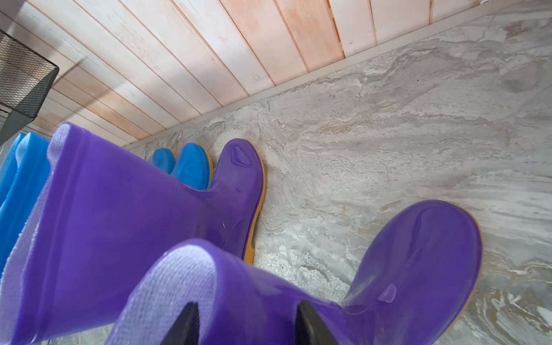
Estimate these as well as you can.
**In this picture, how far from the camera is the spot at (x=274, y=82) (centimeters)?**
48 cm

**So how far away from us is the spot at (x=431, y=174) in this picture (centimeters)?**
29 cm

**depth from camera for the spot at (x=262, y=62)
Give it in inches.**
18 in

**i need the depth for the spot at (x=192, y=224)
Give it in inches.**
11 in

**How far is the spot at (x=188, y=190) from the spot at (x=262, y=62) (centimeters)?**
28 cm

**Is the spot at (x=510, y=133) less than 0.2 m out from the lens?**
No

